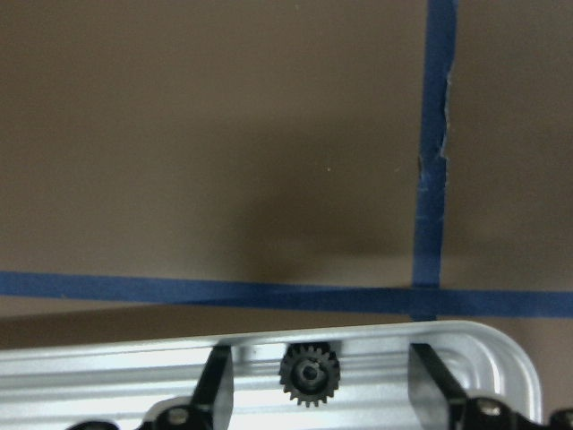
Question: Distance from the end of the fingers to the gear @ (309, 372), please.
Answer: about 1.5 centimeters

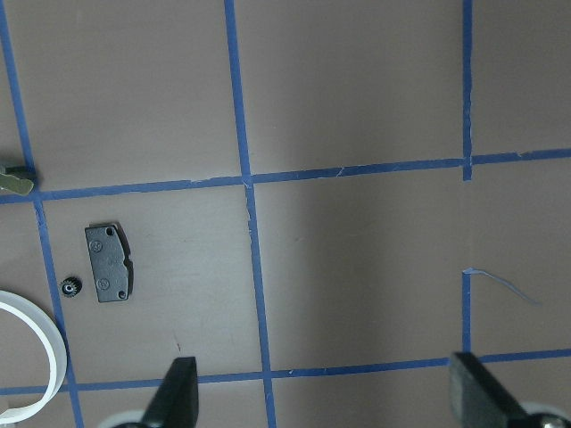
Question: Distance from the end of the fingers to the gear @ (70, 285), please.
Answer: about 41.3 centimeters

